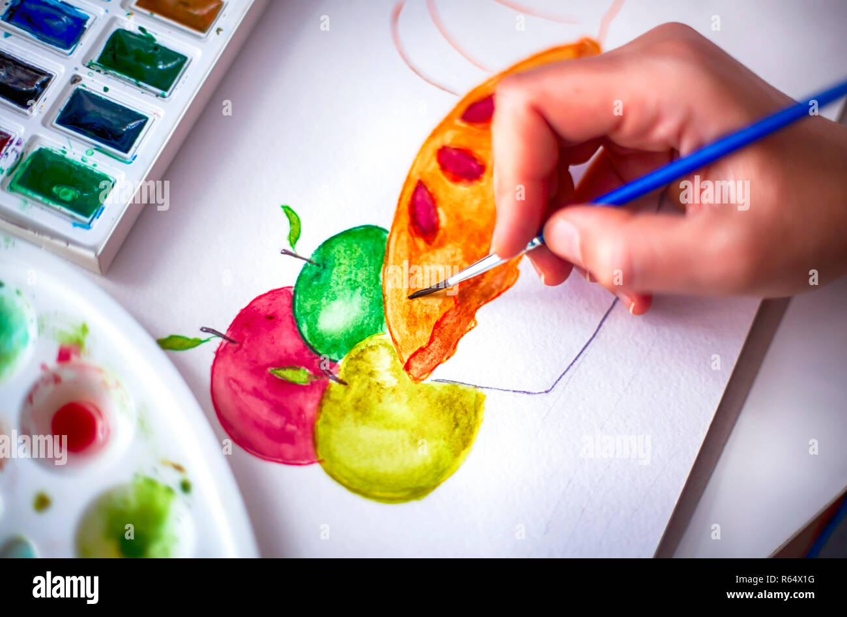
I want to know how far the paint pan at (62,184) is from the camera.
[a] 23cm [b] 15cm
a
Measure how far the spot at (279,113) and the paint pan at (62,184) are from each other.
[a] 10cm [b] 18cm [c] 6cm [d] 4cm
c
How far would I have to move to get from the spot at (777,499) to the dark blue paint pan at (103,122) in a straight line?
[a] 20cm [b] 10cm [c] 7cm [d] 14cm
a
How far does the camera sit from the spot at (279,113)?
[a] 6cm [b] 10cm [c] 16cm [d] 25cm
d
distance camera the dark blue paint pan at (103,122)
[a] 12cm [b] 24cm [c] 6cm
b
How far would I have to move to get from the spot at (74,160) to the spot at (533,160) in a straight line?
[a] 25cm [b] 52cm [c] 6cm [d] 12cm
d
